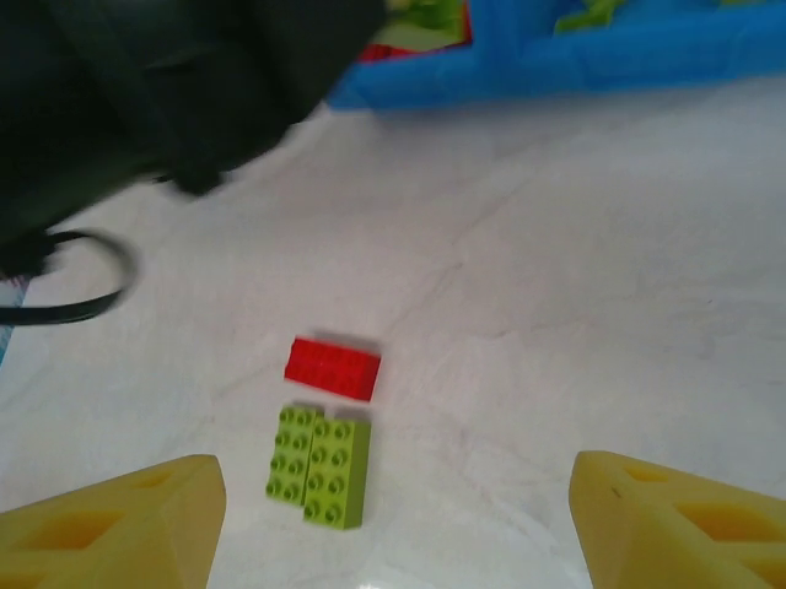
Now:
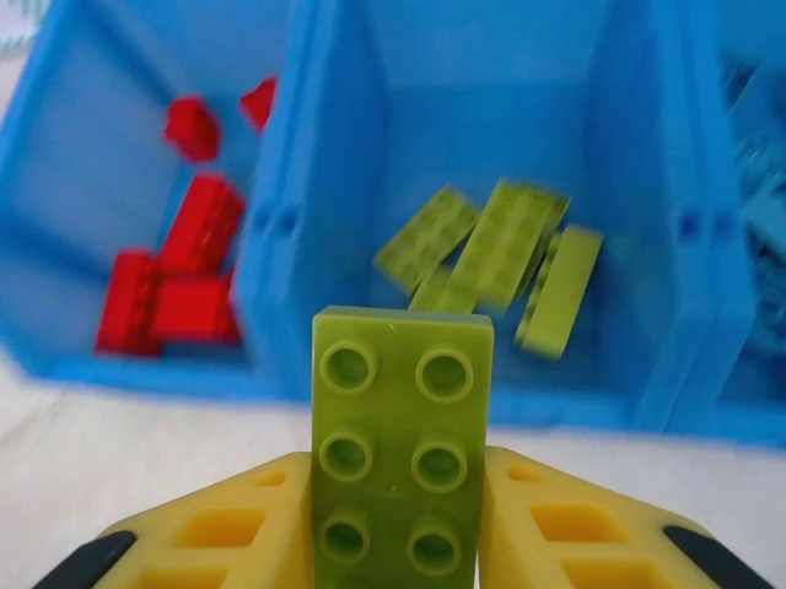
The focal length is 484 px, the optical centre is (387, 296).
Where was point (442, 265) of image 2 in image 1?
out of view
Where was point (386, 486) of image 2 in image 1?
out of view
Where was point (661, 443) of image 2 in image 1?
out of view
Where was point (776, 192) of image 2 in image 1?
out of view
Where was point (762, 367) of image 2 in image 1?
out of view
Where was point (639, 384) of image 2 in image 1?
out of view
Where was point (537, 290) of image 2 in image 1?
out of view
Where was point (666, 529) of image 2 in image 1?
on the gripper
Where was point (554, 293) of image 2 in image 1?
out of view
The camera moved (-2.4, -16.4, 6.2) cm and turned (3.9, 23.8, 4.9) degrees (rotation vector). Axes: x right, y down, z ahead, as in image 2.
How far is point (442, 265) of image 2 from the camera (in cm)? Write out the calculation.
Same point in image 1: out of view, so can't triangulate
Estimated depth ≈ 27.7 cm
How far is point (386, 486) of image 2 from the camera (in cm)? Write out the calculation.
Same point in image 1: out of view, so can't triangulate
Estimated depth ≈ 8.3 cm
